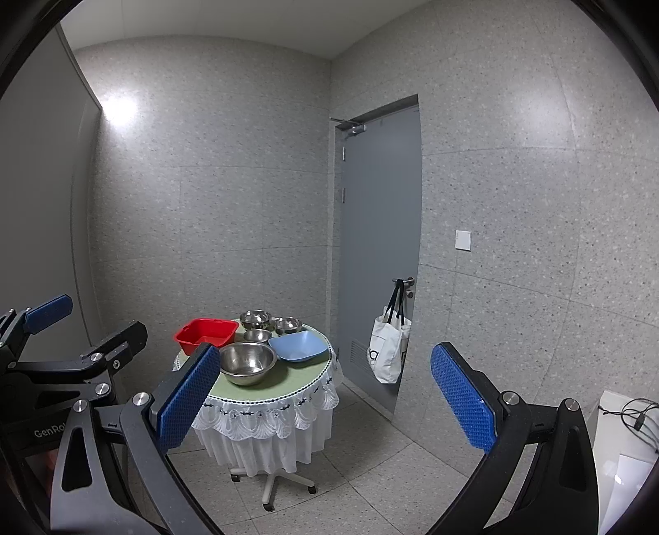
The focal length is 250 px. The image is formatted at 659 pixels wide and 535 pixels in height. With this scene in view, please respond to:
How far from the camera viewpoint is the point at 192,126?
1330 millimetres

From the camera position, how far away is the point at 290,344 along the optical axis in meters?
0.913

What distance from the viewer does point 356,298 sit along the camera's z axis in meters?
1.955

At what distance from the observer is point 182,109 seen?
124.8 centimetres

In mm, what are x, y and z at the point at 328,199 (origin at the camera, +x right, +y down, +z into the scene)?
(25, -600, 2014)

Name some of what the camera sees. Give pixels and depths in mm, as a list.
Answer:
- white tote bag [387, 350]: 1440 mm
- small round table [297, 381]: 742 mm
- red square bowl [206, 334]: 983 mm
- blue square plate [299, 346]: 922 mm
- large steel bowl [247, 362]: 801 mm

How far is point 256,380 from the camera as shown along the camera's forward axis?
2.288ft

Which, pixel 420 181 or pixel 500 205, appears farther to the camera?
pixel 420 181

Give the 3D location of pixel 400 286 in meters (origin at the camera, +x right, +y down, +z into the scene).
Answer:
(0.460, 0.081, 1.488)

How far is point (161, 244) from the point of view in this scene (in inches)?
55.65

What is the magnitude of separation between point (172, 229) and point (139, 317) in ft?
2.203

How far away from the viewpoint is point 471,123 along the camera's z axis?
90.2 centimetres

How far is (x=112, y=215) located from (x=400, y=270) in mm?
1910

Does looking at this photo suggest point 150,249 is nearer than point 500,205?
No

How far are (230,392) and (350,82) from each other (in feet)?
7.050

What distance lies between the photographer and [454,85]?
91.0cm

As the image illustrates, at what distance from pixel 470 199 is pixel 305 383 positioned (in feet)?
3.444

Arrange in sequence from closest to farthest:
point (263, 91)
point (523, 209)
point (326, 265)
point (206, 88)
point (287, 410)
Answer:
point (287, 410)
point (523, 209)
point (206, 88)
point (263, 91)
point (326, 265)
